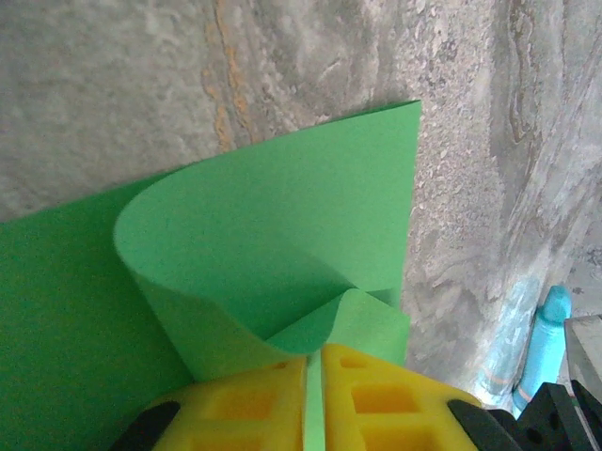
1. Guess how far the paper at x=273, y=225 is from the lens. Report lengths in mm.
Looks like 73 mm.
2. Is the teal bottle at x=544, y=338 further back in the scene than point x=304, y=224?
yes
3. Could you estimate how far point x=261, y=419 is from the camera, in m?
Estimated at 0.060 m.
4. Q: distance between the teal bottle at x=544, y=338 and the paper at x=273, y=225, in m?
Looks like 0.425 m.
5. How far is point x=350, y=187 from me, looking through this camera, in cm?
8.5 cm, roughly.
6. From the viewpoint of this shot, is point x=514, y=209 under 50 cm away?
yes
